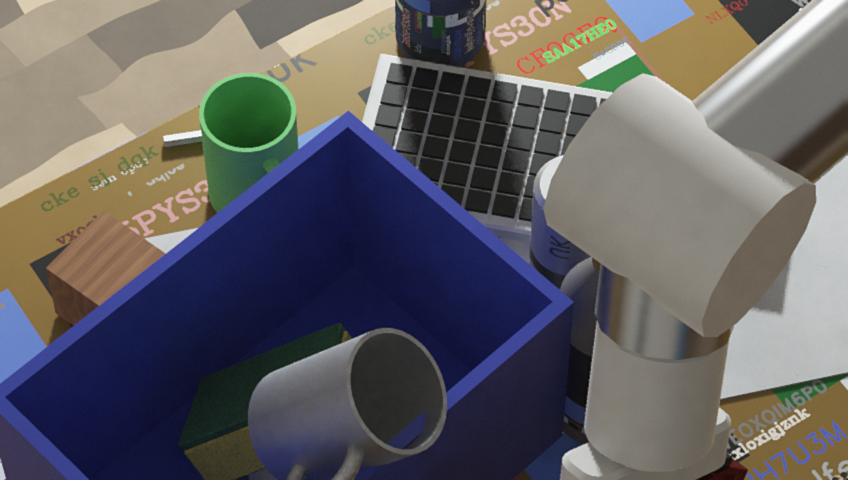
Could you estimate how far the mug located at column 245, row 124 is from the camera?
192 cm.
Could you estimate how far the surface at column 88, row 474 is from the camera?
180 cm.
Could you estimate how far the surface at column 209, row 343 is from the camera?
181 cm.
Could you estimate how far the surface at column 821, row 268 is from the camera?
190 cm.
